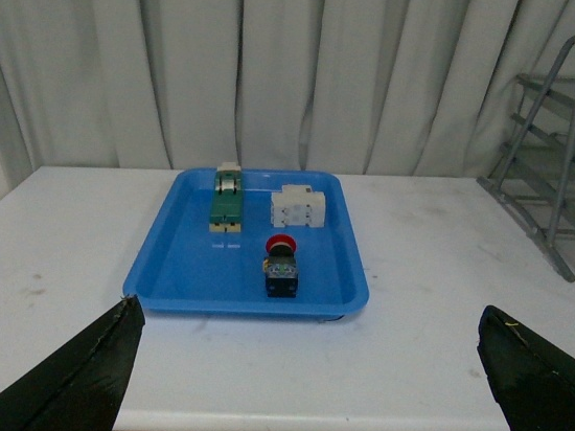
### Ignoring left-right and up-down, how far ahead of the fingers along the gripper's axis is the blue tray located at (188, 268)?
34 centimeters

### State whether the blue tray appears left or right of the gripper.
left

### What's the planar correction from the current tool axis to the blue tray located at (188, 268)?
left by 11 centimeters; down by 25 centimeters

